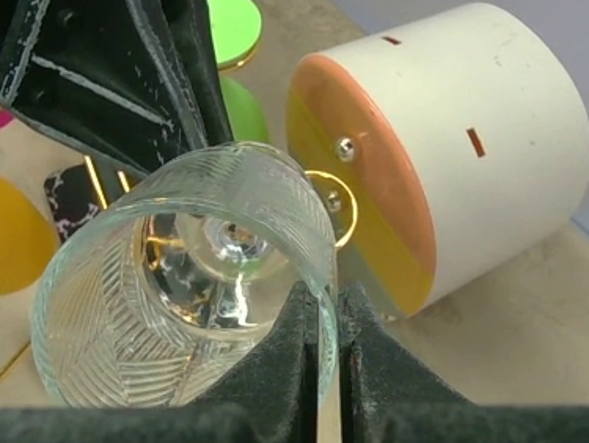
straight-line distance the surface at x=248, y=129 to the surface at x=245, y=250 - 32 centimeters
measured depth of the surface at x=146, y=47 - 21 centimeters
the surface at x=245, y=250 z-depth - 19 centimeters
